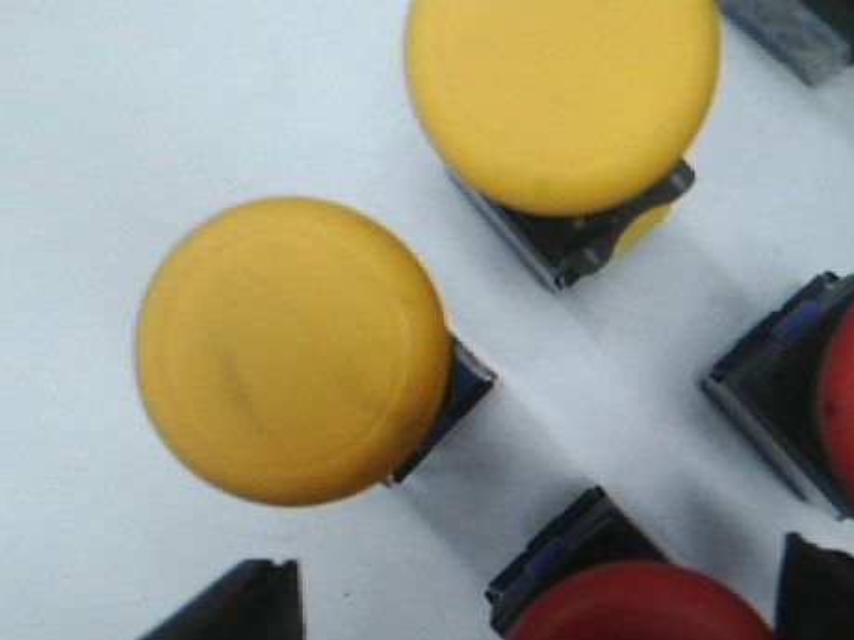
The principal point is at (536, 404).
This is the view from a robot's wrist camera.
so where's the yellow button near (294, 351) relative to the camera? x, y, z please, in metres, axes x right, y down, z forward.
=> -0.029, -0.006, 0.110
